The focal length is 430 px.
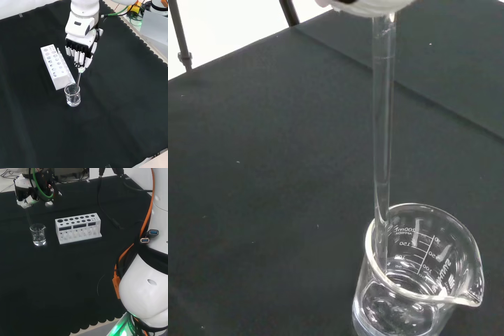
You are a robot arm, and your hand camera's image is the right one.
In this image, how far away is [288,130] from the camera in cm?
46.7

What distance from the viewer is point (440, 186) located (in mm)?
428

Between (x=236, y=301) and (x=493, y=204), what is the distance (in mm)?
253

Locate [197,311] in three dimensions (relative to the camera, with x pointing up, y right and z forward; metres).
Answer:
(-0.106, -0.102, 0.316)

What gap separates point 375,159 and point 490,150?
0.431ft

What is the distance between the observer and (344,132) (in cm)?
47.5

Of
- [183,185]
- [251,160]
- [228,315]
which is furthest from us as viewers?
[251,160]

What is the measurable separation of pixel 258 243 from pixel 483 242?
0.20 metres

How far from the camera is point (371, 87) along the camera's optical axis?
54.1cm

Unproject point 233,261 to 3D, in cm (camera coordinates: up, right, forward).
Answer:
(-7.6, -8.4, 34.7)

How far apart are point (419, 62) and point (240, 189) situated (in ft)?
1.06

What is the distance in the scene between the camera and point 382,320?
27.4 centimetres

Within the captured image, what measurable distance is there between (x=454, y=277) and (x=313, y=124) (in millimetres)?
257

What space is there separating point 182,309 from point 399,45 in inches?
18.12

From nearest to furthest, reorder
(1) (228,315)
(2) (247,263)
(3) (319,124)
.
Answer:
(1) (228,315)
(2) (247,263)
(3) (319,124)

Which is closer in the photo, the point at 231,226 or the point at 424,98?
the point at 231,226

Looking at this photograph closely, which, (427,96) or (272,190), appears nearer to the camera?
(272,190)

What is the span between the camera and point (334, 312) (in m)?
0.32

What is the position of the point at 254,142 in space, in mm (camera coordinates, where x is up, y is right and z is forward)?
(27, -87, 449)

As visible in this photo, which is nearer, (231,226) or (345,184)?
(231,226)

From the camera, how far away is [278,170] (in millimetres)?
424

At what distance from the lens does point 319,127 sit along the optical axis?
476 mm

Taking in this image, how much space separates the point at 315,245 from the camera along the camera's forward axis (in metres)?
0.36
